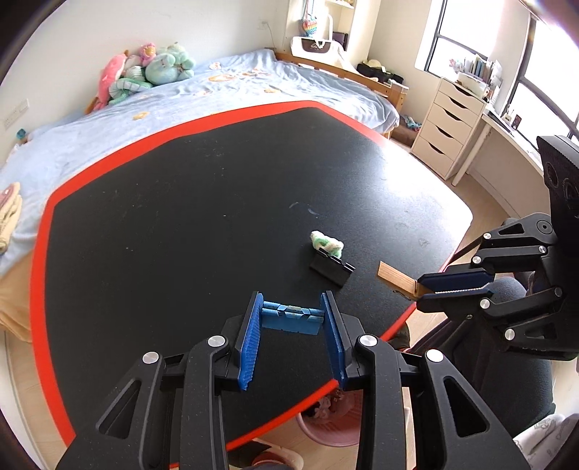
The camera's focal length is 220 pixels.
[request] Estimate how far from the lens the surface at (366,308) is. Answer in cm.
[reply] 20.6 centimeters
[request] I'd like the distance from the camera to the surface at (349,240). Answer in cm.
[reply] 25.2 centimeters
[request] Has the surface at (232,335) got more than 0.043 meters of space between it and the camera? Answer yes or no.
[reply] yes
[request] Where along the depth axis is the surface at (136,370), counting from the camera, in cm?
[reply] 5.5 centimeters
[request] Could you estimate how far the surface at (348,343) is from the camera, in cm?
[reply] 7.7 centimeters
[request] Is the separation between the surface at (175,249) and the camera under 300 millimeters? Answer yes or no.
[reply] yes
